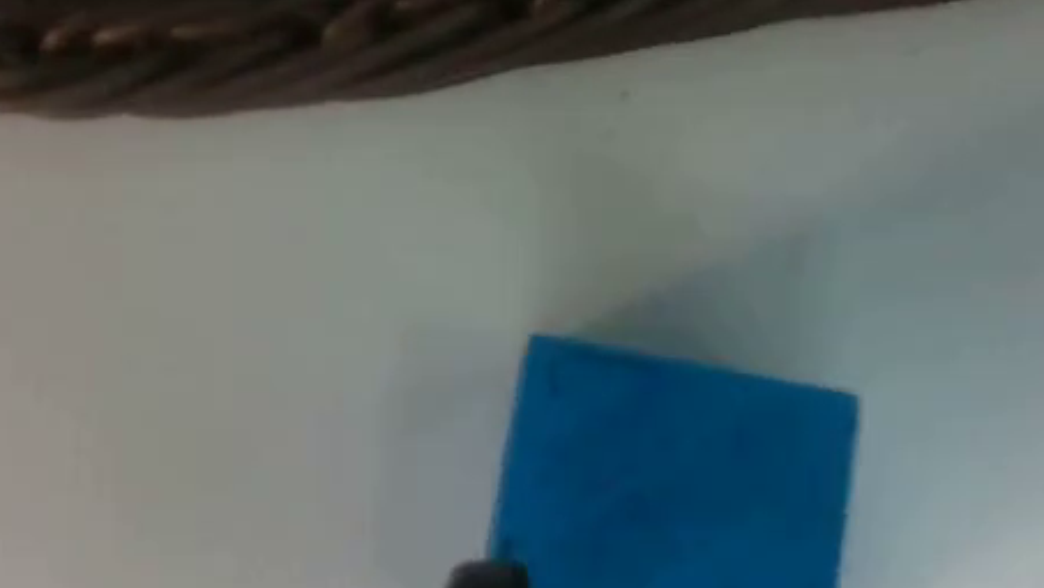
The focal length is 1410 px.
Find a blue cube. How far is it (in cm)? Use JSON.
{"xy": [674, 492], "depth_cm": 19.9}
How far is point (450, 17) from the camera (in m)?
0.19
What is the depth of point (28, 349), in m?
0.24
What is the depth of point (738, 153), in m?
0.26
